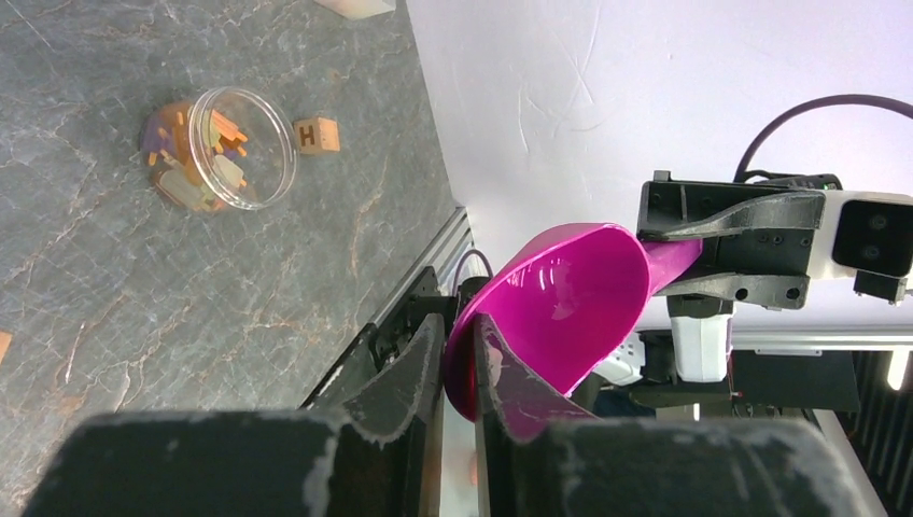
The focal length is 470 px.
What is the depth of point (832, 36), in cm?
60.6
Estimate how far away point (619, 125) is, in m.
0.738
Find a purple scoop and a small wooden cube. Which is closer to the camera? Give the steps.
Purple scoop: at (565, 296), depth ≈ 19.0 cm
Small wooden cube: at (314, 129), depth ≈ 43.8 cm
Comparison: 19.0 < 43.8
Answer: purple scoop
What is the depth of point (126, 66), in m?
0.299
